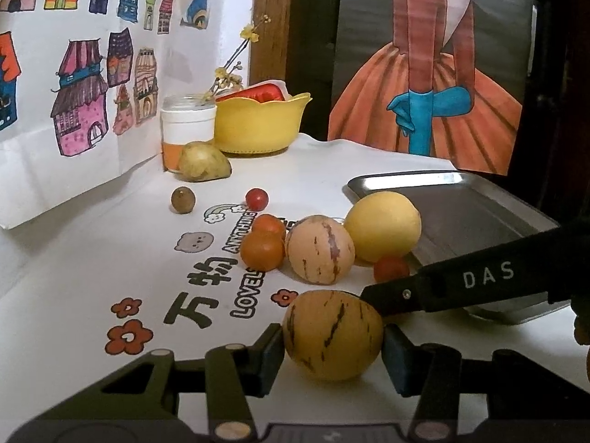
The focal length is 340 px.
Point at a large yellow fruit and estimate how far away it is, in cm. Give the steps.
Position in the image: (384, 222)
Endpoints: (371, 194), (397, 256)
Span in the image = sqrt((397 - 371)^2 + (256 - 194)^2) = 67 px
Real span ≈ 5.0 cm
Distance from the camera = focal length * real span / span in the image = 340 * 5.0 / 67 = 25.4 cm
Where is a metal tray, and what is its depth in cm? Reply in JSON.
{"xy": [468, 214], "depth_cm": 37.7}
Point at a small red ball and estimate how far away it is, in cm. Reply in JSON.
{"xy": [256, 199], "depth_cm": 34.0}
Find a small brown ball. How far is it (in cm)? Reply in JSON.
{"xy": [183, 197], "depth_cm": 31.8}
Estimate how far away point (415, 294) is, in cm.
13.6
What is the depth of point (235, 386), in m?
0.078
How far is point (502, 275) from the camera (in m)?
0.104
